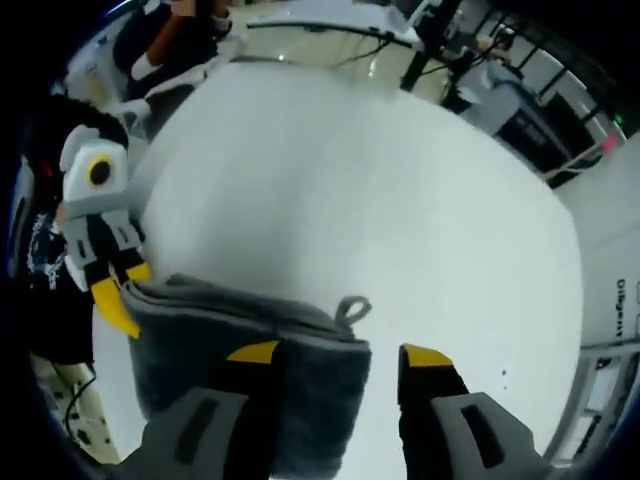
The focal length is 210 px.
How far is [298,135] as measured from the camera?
0.237 m

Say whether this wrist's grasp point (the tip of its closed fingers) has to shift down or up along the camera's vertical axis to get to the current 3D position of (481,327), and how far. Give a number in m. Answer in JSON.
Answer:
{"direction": "down", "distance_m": 0.045}

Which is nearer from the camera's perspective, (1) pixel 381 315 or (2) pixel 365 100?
(1) pixel 381 315

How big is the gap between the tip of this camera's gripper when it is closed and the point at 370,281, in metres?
0.083

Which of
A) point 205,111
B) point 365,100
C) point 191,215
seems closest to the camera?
point 191,215

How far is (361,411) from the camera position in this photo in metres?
0.164

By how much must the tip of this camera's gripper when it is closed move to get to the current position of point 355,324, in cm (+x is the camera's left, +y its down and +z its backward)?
(-0.9, 1.4, -6.0)

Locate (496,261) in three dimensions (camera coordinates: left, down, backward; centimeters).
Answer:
(-23.6, 1.7, -24.2)

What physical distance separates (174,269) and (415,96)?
1.569ft

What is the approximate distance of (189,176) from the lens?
0.649 feet

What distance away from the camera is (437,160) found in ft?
0.882

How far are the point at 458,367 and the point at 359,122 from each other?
347 millimetres

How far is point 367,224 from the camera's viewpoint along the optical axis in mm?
219

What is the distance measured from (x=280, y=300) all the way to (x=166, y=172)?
21.9 centimetres

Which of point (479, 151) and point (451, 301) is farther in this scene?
point (479, 151)

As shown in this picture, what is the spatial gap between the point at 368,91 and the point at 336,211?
0.836 feet

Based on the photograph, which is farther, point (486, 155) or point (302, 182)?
point (486, 155)

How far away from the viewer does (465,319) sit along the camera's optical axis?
0.210m

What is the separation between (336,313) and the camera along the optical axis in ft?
0.615

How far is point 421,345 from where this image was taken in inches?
7.60

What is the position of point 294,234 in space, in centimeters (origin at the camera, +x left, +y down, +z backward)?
(3.8, -1.4, -20.2)

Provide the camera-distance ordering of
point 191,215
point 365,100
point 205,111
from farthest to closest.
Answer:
point 365,100
point 205,111
point 191,215

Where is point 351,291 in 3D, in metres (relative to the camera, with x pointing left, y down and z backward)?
(-0.016, 0.039, -0.197)

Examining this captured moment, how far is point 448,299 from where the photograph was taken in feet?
0.697

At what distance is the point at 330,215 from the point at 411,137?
189mm

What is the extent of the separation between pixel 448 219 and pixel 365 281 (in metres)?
0.141

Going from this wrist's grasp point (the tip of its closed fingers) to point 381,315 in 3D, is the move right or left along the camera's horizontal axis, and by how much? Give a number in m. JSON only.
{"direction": "right", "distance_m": 0.035}
